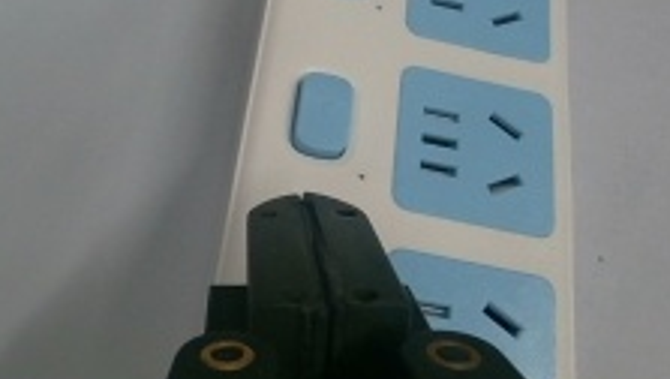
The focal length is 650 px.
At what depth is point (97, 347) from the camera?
0.14 metres

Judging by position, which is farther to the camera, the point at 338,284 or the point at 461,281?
the point at 461,281

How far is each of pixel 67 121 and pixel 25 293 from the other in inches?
1.69

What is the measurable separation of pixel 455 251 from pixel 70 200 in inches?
3.38

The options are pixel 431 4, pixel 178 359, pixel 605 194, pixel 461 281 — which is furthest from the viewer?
pixel 605 194

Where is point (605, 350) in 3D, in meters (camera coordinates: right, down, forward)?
(0.064, 0.039, 0.167)

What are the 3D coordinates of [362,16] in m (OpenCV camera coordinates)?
(0.005, -0.038, 0.148)

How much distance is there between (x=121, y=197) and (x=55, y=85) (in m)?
0.03

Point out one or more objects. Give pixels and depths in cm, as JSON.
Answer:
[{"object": "power strip", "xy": [443, 103], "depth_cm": 14.4}]

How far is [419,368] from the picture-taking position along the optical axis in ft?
0.23

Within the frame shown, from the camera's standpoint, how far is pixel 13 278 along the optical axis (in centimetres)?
13.5

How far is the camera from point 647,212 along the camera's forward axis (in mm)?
185

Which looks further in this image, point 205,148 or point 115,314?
point 205,148

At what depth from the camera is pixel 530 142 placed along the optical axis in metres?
0.15

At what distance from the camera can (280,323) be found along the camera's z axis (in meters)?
0.08

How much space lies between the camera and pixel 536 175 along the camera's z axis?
0.472 ft

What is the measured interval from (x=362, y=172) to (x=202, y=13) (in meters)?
0.07

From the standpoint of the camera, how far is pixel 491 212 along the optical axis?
13.8 cm
